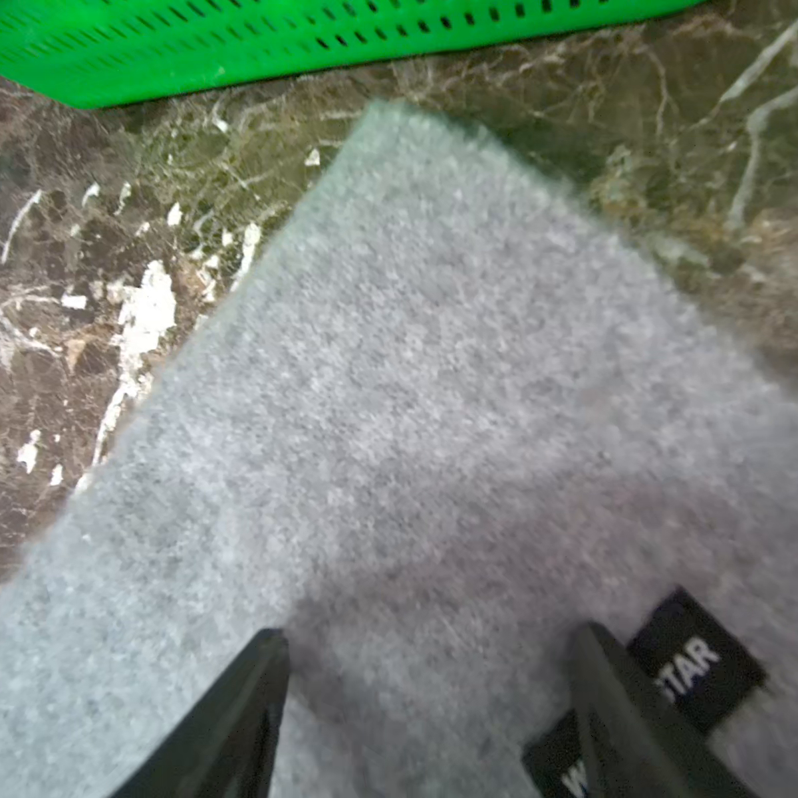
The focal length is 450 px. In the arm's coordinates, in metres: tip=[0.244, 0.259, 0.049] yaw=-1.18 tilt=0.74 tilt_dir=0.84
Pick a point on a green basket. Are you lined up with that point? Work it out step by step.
Green basket: at (97, 54)
Going straight down, the gripper lands at: (474, 611)
Gap right in the image ≈ -0.128 m
Gap up in the image ≈ 0.180 m
Image right, in the arm's axes = (cos(yaw), sin(yaw)) = (cos(-1.18), sin(-1.18)) = (0.381, -0.925)
Image up, in the arm's axes = (-sin(yaw), cos(yaw)) = (0.925, 0.381)
Move = gap right × image right + gap up × image up = -0.128 × (0.381, -0.925) + 0.180 × (0.925, 0.381) = (0.118, 0.187) m
Goal = tip + move = (0.244, 0.259) + (0.118, 0.187) = (0.362, 0.446) m
Distance to move = √(0.118² + 0.187²) = 0.221 m
Lined up (within 0.02 m)? 0.221 ≥ 0.02, so no
